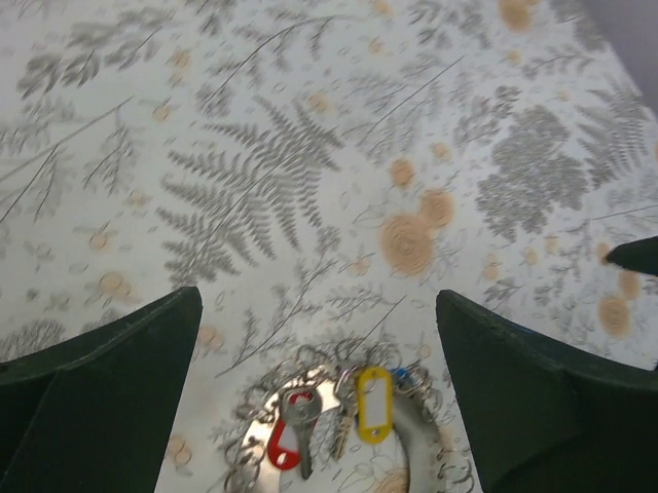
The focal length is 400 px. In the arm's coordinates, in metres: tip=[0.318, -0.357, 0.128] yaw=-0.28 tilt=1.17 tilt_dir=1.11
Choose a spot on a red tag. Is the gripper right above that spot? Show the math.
Red tag: pixel (284, 457)
Where the gripper would land: (252, 321)
Error right in the image ≈ 0.022 m
Error up in the image ≈ -0.079 m
Image right, in the arm's axes = (cos(yaw), sin(yaw)) = (cos(-0.28), sin(-0.28)) = (0.961, -0.276)
Image up, in the arm's axes = (-sin(yaw), cos(yaw)) = (0.276, 0.961)
Move = error right × image right + error up × image up = 0.022 × (0.961, -0.276) + (-0.079) × (0.276, 0.961) = (-0.001, -0.082) m
Target = tip + move = (0.318, -0.357) + (-0.001, -0.082) = (0.317, -0.439) m
Length of the move = √((-0.001)² + (-0.082)²) = 0.082 m
Lined up (within 0.02 m)? 0.082 ≥ 0.02, so no
